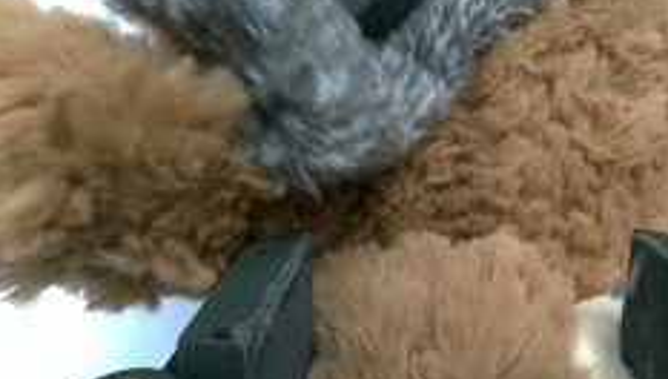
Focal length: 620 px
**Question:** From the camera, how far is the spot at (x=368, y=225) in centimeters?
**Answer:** 12.6 cm

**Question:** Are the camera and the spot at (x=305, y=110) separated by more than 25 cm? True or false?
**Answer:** false

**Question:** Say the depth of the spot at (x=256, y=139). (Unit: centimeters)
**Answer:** 11.7 cm

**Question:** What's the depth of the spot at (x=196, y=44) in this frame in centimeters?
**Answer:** 11.3 cm

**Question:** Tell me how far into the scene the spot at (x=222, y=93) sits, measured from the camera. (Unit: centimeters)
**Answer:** 11.3 cm

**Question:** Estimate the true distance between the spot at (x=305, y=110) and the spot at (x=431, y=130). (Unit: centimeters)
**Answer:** 3.2 cm

